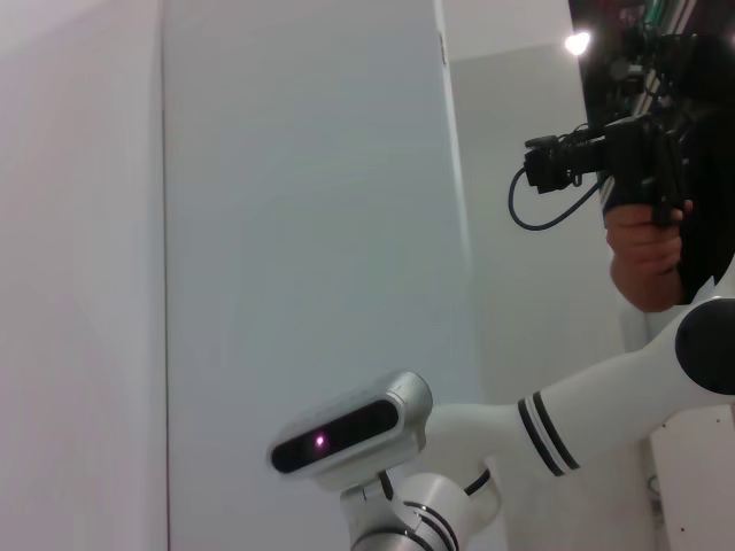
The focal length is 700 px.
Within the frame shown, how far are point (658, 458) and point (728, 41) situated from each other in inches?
39.93

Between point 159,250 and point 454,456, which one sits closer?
point 454,456

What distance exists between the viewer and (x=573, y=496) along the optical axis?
5.522 ft

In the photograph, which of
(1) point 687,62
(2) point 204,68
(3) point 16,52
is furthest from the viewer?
(1) point 687,62

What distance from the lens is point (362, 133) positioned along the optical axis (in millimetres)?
916

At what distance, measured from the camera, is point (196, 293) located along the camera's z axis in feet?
2.940

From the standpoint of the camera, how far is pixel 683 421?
67.66 inches

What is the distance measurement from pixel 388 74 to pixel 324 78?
0.285ft

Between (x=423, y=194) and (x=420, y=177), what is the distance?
0.078 ft

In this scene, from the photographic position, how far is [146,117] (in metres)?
0.934

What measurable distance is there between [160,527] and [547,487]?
43.89 inches

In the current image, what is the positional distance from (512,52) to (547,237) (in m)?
0.584

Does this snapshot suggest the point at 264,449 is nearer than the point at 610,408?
No

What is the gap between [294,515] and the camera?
80.4 cm

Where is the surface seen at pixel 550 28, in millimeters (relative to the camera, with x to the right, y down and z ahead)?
(568, -747, 2101)

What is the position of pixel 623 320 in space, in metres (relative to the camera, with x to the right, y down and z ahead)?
(0.698, 0.112, 1.868)

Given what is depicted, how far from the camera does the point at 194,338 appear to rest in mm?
881

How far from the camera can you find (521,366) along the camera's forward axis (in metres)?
1.863

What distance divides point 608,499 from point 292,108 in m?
1.281

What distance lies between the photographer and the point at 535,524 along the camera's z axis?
64.37 inches

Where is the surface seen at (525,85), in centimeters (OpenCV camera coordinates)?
(48.7, -56.8, 206.7)

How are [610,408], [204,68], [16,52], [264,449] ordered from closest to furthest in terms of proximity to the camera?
[610,408], [16,52], [264,449], [204,68]

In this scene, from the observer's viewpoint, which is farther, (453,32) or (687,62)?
(453,32)
